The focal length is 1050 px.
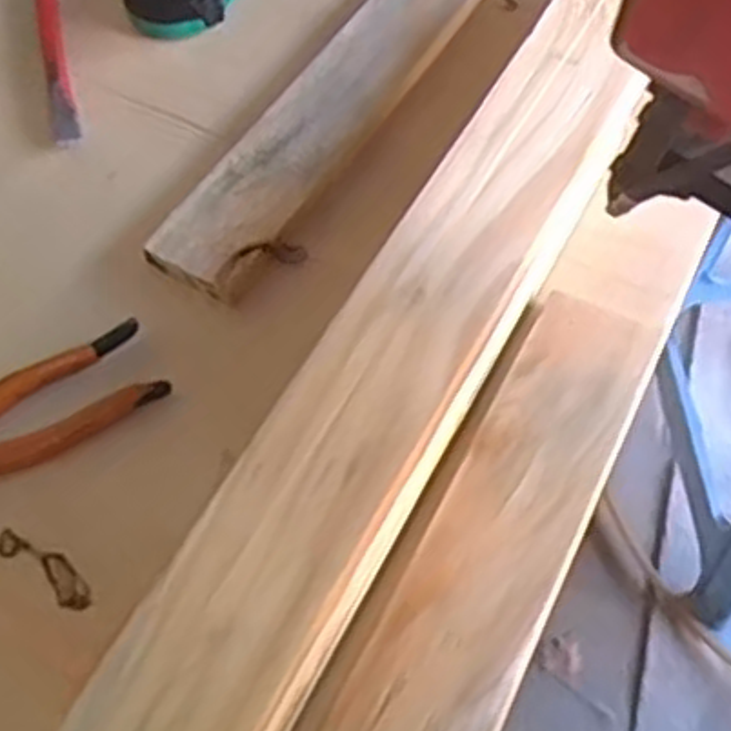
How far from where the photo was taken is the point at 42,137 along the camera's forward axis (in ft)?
2.07

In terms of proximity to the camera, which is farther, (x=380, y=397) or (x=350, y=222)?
(x=350, y=222)

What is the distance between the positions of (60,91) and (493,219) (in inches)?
12.08

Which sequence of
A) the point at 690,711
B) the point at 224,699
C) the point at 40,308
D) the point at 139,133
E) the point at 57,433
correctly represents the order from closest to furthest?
the point at 224,699 < the point at 57,433 < the point at 40,308 < the point at 139,133 < the point at 690,711

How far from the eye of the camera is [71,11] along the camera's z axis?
0.69m

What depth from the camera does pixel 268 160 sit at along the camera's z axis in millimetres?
598

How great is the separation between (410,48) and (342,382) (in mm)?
285

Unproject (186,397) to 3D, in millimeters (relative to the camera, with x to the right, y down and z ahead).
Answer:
(-91, 16, 536)

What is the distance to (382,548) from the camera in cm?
47.4

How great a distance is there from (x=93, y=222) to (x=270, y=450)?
8.91 inches

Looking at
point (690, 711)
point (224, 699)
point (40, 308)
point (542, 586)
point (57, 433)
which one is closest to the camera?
point (224, 699)

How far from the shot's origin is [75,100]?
2.122 ft

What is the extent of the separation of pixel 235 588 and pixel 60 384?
174 millimetres

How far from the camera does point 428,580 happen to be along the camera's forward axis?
457mm

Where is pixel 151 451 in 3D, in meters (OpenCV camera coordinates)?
(-0.104, 0.042, 0.519)

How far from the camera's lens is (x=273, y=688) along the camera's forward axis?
0.40 m

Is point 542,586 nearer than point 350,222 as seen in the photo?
Yes

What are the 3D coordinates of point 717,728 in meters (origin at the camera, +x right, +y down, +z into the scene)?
(0.335, 0.345, 1.013)

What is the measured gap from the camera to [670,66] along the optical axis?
0.34 metres

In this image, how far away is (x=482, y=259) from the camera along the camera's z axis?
492 millimetres

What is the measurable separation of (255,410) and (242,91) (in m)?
0.23

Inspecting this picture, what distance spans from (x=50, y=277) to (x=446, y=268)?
23.3cm

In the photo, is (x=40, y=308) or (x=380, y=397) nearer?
(x=380, y=397)
